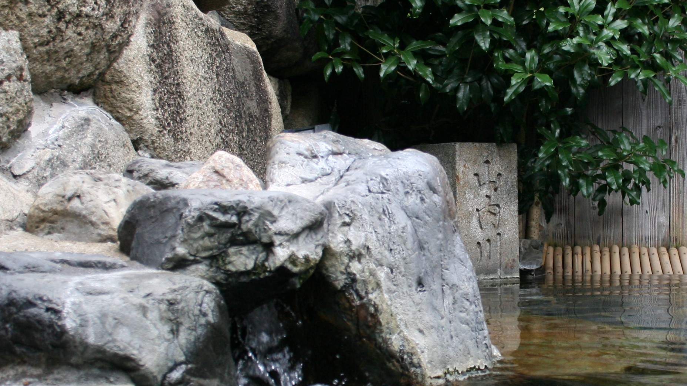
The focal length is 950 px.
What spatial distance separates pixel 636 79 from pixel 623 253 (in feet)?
5.06

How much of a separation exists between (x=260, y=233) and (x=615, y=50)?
11.2ft

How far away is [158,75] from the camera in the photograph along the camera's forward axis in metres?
3.50

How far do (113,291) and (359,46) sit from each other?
3.34 metres

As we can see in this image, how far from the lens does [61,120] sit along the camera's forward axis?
3.03 meters

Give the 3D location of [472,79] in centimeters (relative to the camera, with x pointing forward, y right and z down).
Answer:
(532, 73, -64)

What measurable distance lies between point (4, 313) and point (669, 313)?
9.44 feet

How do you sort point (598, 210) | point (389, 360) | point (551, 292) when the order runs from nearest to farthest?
point (389, 360)
point (551, 292)
point (598, 210)

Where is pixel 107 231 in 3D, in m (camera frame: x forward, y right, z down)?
(2.71, -0.63, 0.10)

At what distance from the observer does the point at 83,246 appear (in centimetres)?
265

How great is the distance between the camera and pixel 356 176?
3014 mm

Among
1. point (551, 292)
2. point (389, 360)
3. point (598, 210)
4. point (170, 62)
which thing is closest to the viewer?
point (389, 360)

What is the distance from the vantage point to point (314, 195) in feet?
9.66

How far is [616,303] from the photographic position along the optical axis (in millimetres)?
4386

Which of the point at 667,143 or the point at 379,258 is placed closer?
the point at 379,258

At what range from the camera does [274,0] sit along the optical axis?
472 centimetres

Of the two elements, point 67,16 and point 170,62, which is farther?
point 170,62

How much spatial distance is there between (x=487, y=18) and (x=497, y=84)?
473mm

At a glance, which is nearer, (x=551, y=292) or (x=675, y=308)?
(x=675, y=308)

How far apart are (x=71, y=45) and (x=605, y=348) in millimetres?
1957

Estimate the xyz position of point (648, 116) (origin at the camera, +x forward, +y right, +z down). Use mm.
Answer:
(6467, 2132, -541)

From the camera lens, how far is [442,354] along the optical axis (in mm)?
2865

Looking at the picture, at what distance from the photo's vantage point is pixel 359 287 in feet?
8.82
